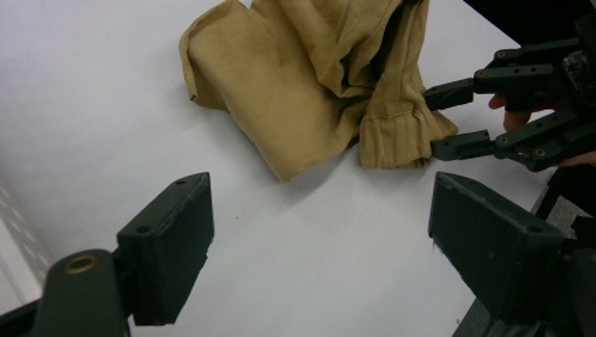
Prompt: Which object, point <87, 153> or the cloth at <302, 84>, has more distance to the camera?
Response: The cloth at <302, 84>

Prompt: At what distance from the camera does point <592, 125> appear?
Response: 19.4 cm

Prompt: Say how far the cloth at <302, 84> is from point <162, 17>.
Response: 15.3 cm

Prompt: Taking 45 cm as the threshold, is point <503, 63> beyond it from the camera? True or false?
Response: False

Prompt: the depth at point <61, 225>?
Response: 18.1 cm

